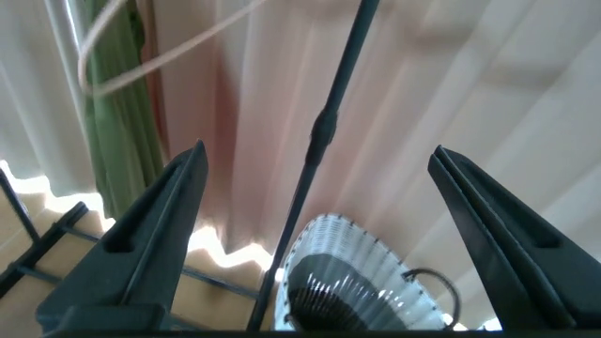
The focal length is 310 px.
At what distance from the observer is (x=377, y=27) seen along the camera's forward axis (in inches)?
21.82

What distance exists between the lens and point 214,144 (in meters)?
0.829

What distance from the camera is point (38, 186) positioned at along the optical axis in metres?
1.063

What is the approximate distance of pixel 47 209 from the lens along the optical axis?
3.394 ft

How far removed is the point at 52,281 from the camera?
0.896 m

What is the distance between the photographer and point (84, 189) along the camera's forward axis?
3.415ft

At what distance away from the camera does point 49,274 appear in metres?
0.907

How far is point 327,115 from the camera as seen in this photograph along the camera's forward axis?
0.416 metres

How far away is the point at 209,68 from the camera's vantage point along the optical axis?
0.675 meters
